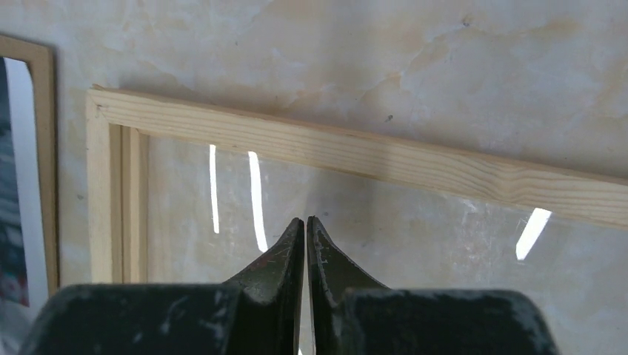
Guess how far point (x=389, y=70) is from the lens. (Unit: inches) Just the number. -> 5.4
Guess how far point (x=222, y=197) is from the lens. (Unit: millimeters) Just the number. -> 169
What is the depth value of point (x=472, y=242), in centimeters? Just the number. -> 14.5
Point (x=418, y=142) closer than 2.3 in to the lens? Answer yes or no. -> no
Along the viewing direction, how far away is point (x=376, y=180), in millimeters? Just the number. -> 148
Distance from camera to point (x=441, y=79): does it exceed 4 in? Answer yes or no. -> yes
